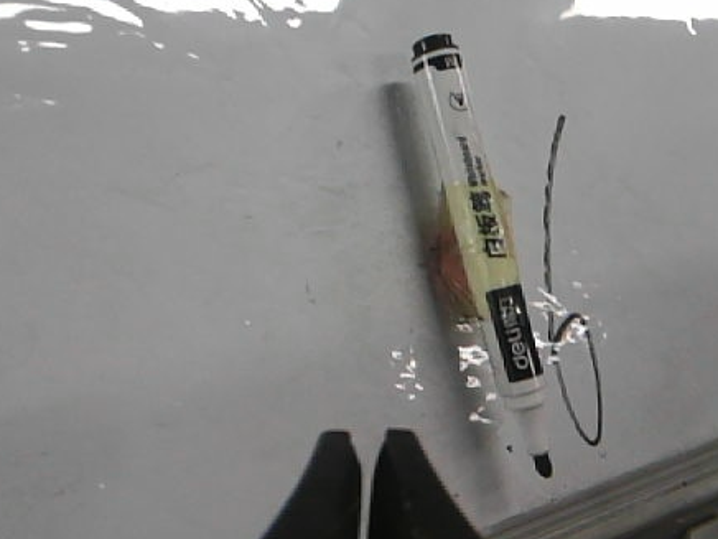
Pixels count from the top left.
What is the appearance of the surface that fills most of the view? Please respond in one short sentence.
It is a smooth, glossy, pale grey surface that reflects bright light.
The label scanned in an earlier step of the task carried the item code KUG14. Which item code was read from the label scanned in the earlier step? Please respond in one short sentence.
The item code read from the label was KUG14.
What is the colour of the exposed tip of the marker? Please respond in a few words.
The tip is black.
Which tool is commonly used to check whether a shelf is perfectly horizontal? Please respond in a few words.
A spirit level.
Distance between the marker located at [481, 267] and the spot at [456, 511] please
I need it in mm. A rough figure will do. Number only.
146
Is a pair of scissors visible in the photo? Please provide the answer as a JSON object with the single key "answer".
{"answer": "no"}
